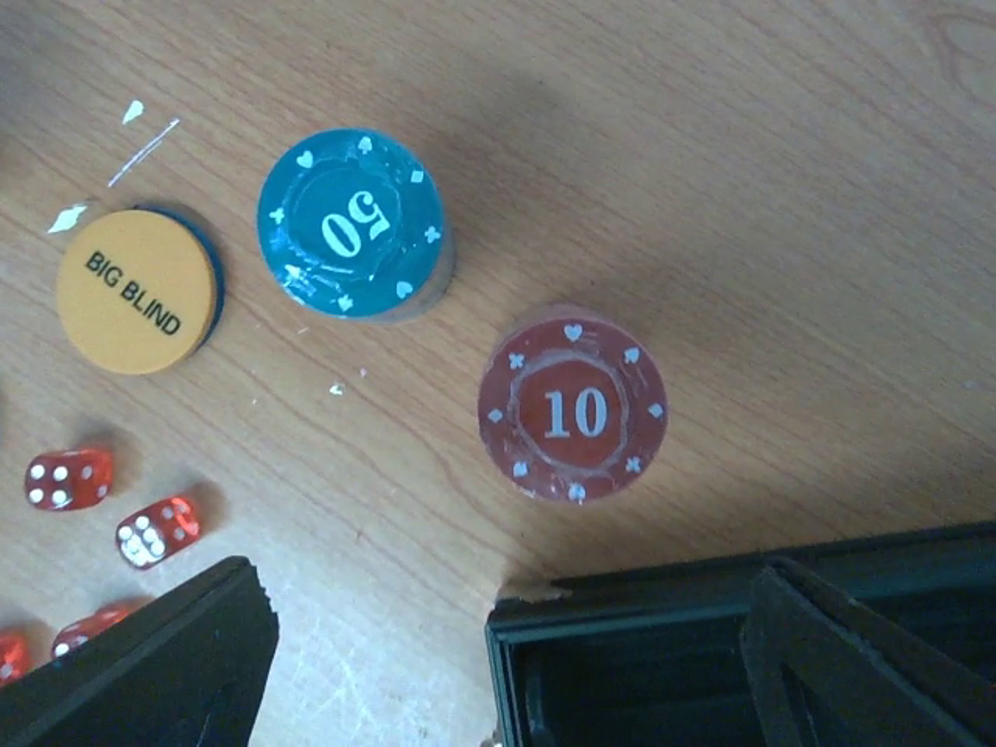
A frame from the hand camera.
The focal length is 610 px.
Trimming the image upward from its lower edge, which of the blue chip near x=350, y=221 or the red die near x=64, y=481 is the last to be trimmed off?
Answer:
the blue chip
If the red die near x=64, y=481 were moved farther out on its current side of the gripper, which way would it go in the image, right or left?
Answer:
left
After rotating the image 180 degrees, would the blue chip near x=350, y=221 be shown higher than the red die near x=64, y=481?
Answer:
no
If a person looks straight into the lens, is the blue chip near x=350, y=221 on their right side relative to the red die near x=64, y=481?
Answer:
no
